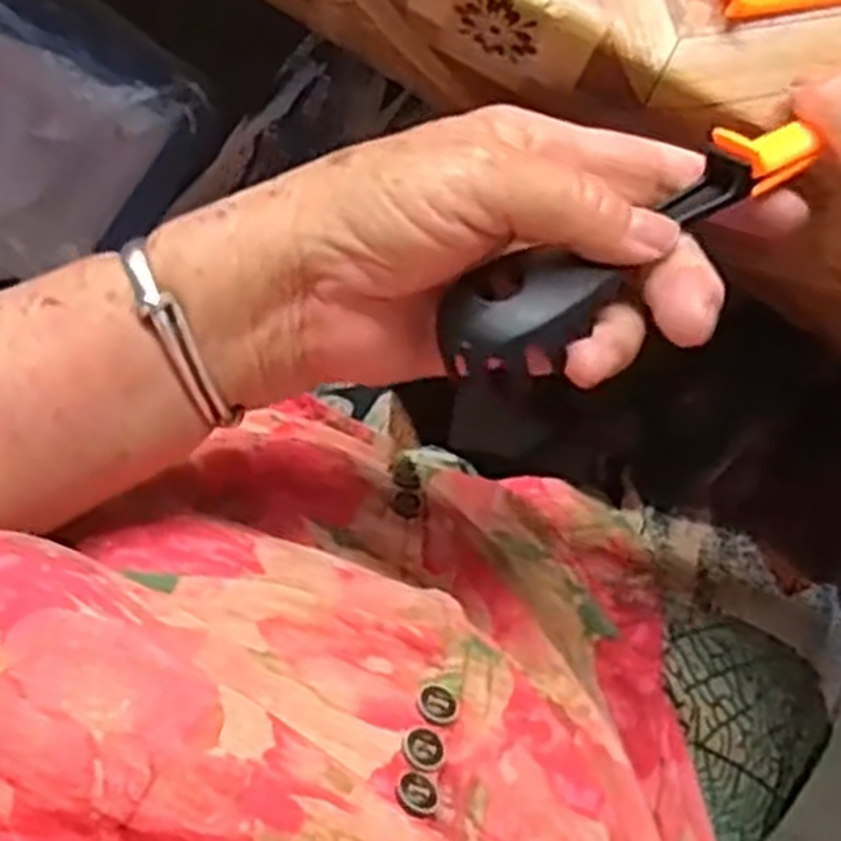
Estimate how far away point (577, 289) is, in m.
0.268
